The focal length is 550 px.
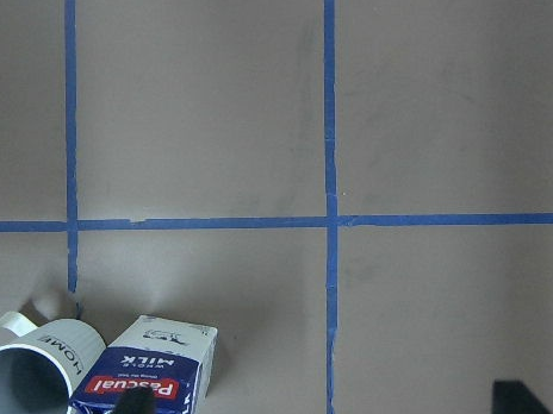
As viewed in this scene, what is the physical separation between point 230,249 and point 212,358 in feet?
0.333

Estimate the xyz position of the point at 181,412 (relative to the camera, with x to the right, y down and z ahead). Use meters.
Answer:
(-0.061, 0.132, 0.358)

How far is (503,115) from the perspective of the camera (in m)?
0.514

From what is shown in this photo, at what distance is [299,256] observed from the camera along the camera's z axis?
52.1 cm

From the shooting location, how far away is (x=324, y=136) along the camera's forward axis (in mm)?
517

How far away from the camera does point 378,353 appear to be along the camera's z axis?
1.719 feet

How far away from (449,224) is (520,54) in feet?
0.562

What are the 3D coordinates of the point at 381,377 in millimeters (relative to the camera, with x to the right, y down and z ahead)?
(99, 161, 525)

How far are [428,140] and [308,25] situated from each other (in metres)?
0.155

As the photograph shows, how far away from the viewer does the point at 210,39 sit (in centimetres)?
51.4

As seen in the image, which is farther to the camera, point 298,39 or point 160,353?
point 298,39

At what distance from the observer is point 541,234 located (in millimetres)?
519

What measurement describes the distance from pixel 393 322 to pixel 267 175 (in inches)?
7.19

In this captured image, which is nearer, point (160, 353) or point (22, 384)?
point (160, 353)

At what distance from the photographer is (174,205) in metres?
0.521

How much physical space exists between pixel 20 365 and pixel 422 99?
44.1 centimetres

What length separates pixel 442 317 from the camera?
0.522 m

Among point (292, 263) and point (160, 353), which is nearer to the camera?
point (160, 353)

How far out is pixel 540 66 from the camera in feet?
1.680

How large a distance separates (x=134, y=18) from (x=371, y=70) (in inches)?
8.91

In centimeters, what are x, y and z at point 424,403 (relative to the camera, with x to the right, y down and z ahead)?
(14.0, 18.6, 52.5)
